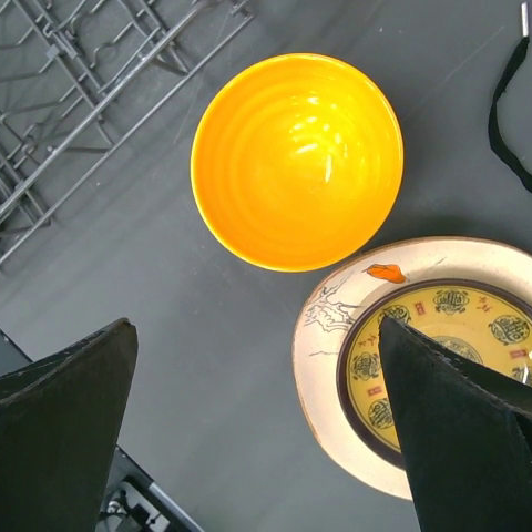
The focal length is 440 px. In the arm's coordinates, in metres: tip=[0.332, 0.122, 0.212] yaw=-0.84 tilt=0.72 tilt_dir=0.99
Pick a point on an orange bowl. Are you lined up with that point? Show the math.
Orange bowl: at (298, 146)
Spot straight below the gripper: (300, 270)
Gap right in the image ~ -0.010 m
Gap up in the image ~ 0.075 m
Image right, in the arm's axes = (cos(yaw), sin(yaw)) = (cos(-0.84), sin(-0.84)) = (0.667, -0.745)
Image up, in the arm's axes = (-sin(yaw), cos(yaw)) = (0.745, 0.667)
Move = gap right * image right + gap up * image up = -0.010 * (0.667, -0.745) + 0.075 * (0.745, 0.667) = (0.049, 0.057) m
Goal = tip + move = (0.332, 0.122) + (0.049, 0.057) = (0.381, 0.179) m
Length of the move = sqrt(0.049**2 + 0.057**2) = 0.075 m
Lined up (within 0.02 m)? 0.075 >= 0.02, so no
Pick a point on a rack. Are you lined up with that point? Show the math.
Rack: at (22, 100)
Spot straight below the gripper: (300, 270)
Gap right in the image ~ -0.257 m
Gap up in the image ~ 0.120 m
Image right, in the arm's axes = (cos(yaw), sin(yaw)) = (cos(-0.84), sin(-0.84)) = (0.667, -0.745)
Image up, in the arm's axes = (-sin(yaw), cos(yaw)) = (0.745, 0.667)
Move = gap right * image right + gap up * image up = -0.257 * (0.667, -0.745) + 0.120 * (0.745, 0.667) = (-0.082, 0.272) m
Goal = tip + move = (0.332, 0.122) + (-0.082, 0.272) = (0.250, 0.394) m
Length of the move = sqrt((-0.082)**2 + 0.272**2) = 0.284 m
Lined up (within 0.02 m)? 0.284 >= 0.02, so no
